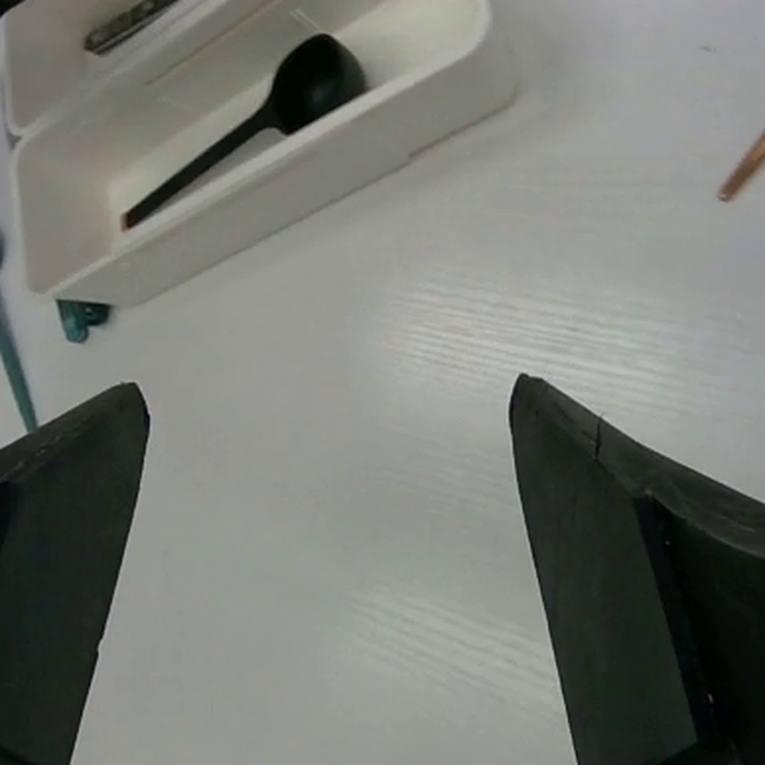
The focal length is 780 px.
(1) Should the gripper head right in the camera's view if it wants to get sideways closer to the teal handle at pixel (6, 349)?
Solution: No
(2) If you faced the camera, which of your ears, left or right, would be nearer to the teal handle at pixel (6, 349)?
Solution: Right
